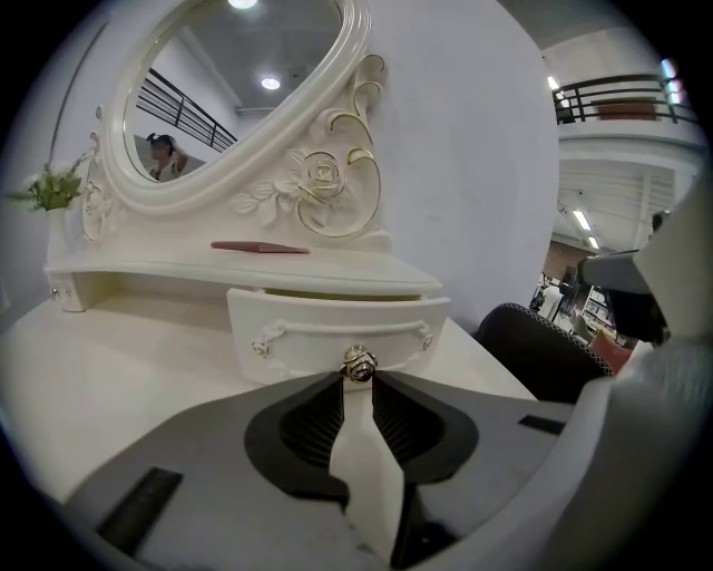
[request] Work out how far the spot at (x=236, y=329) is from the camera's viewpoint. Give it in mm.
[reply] Approx. 107 mm
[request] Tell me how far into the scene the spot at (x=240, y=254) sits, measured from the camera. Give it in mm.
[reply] Approx. 147 mm
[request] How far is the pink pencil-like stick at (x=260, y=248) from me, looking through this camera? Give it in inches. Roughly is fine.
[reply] Approx. 6 in
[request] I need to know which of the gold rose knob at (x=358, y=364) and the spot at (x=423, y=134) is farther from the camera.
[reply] The spot at (x=423, y=134)
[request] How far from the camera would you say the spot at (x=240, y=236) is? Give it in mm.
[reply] Approx. 209 mm
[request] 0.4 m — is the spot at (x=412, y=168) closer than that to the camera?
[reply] Yes
